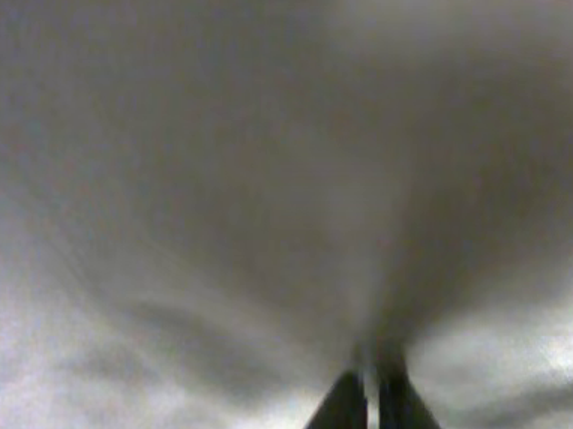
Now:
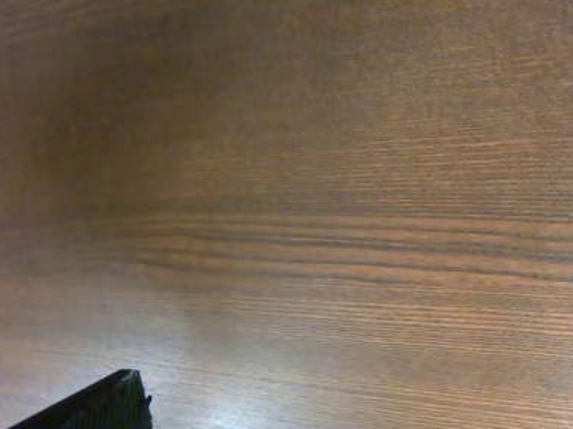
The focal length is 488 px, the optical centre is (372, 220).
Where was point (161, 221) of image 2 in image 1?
out of view
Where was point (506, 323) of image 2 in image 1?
out of view
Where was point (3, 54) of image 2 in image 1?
out of view
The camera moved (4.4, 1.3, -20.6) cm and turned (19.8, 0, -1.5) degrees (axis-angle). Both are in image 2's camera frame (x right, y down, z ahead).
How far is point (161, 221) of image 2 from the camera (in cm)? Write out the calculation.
Match in image 1: out of view, so can't triangulate
Estimated depth ≈ 32.5 cm
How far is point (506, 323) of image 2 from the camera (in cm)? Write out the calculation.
Match in image 1: out of view, so can't triangulate
Estimated depth ≈ 25.2 cm
